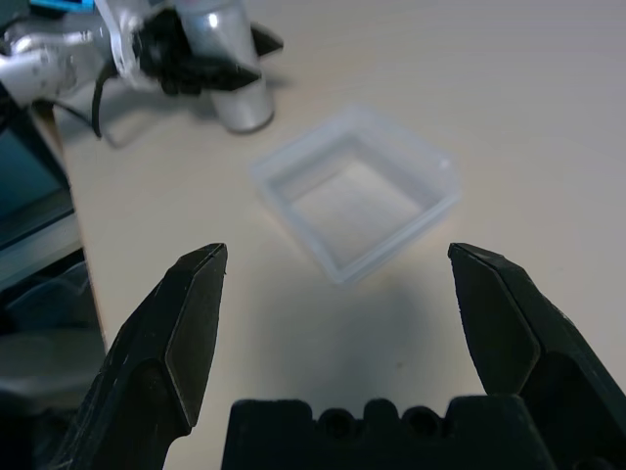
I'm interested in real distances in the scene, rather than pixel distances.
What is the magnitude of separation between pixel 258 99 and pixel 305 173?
9.4cm

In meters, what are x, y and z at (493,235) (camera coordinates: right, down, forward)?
(0.123, 0.001, 0.252)

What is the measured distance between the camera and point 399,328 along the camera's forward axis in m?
0.222

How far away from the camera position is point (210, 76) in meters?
0.319

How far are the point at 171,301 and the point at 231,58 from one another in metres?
0.284

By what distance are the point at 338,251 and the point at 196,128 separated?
0.233 m

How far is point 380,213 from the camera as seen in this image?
11.14 inches

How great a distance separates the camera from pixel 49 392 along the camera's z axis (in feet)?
1.328

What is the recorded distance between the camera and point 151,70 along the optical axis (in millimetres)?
323

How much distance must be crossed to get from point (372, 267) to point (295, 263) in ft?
0.172

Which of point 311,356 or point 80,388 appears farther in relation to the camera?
point 80,388

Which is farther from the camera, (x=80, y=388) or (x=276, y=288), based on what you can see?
(x=80, y=388)

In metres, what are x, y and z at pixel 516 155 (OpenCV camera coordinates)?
(0.162, -0.061, 0.294)

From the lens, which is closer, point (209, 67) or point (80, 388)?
point (209, 67)

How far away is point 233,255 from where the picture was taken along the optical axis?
11.07 inches

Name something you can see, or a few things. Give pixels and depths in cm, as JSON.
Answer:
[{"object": "bottle", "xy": [244, 110], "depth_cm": 35.7}, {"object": "box", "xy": [357, 191], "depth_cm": 30.3}]

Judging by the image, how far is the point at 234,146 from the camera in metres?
0.371

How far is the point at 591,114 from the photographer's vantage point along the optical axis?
307 millimetres
